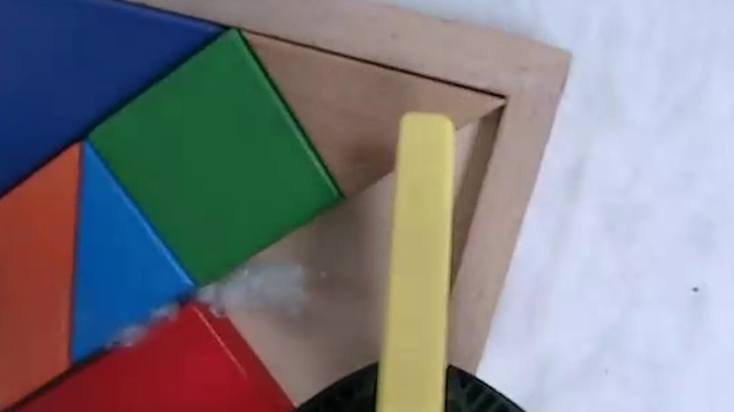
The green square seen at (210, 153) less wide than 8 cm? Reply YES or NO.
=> YES
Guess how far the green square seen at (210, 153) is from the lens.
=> 11.4 cm
